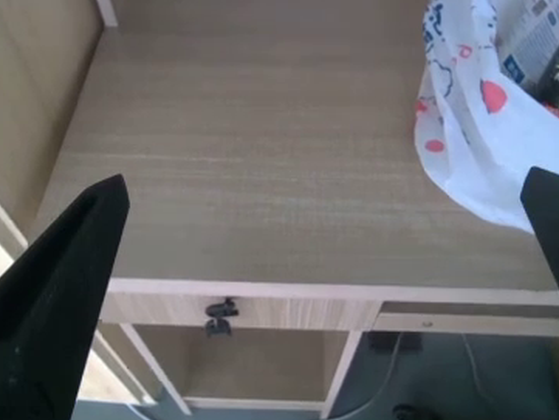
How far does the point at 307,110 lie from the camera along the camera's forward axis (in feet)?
1.711

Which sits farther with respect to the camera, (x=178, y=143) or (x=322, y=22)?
(x=322, y=22)

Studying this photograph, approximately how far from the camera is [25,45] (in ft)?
1.456

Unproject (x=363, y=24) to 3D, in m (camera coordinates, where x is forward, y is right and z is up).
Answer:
(0.605, 0.097, 0.219)

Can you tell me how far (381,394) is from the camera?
1049mm

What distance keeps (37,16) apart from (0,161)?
14.1 cm

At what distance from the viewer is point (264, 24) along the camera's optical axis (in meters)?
0.599

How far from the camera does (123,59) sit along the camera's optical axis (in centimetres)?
55.7

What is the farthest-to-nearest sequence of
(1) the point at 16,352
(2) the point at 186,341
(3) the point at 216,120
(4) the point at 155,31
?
(2) the point at 186,341 > (4) the point at 155,31 > (3) the point at 216,120 > (1) the point at 16,352

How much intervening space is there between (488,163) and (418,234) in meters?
0.082

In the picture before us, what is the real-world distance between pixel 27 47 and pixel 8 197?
133mm

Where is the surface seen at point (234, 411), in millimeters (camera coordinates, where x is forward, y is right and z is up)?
(1021, -91, -402)

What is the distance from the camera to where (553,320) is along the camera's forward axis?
48.9 centimetres

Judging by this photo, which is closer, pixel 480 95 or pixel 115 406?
pixel 480 95

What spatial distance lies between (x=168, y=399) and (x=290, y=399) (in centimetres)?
26.4

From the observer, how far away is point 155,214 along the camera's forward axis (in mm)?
445

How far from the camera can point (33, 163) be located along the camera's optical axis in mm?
471

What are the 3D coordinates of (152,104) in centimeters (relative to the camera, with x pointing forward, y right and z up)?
(51.9, -13.0, 10.7)

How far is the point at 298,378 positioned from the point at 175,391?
0.231 m

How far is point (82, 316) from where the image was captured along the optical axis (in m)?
0.101

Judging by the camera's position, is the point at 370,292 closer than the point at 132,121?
Yes

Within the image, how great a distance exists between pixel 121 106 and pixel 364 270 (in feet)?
0.964

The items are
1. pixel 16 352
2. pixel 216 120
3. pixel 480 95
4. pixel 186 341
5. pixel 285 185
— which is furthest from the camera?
pixel 186 341
